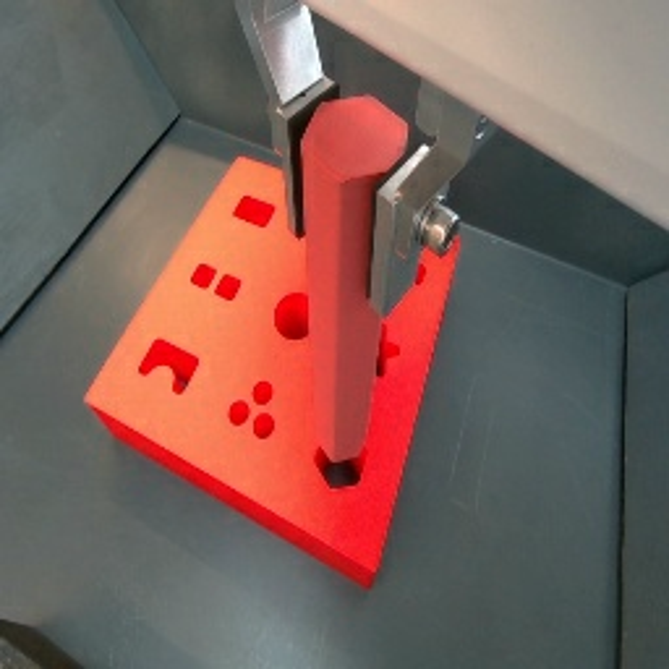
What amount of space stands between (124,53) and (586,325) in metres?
0.56

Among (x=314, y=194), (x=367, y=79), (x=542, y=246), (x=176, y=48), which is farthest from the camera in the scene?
(x=176, y=48)

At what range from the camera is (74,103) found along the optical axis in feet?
1.46

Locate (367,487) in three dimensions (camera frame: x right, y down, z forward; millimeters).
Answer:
(27, 76, 270)

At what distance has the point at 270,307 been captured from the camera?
0.33 m

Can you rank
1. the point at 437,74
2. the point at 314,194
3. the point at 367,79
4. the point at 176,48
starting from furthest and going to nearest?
the point at 176,48, the point at 367,79, the point at 314,194, the point at 437,74

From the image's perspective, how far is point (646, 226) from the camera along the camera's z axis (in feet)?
1.18

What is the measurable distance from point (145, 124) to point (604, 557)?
22.26 inches

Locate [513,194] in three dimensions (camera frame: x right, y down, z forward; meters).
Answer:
(0.182, -0.102, 0.395)

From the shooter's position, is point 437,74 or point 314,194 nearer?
point 437,74

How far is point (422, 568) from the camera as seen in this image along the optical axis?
0.966ft

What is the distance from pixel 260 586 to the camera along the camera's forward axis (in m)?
0.29

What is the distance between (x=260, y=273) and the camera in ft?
1.15

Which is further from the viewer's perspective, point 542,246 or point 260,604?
point 542,246

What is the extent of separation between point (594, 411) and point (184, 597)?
0.35m

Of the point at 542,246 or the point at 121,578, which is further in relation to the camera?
the point at 542,246

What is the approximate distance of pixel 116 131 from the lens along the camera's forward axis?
470mm

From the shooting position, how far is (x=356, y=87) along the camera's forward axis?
1.314ft

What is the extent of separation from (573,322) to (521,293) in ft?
0.17

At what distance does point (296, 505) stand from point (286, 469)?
0.066 feet

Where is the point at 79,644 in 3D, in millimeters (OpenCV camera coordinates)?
(-168, 158, 274)

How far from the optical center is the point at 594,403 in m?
0.35

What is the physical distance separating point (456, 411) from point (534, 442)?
0.214ft
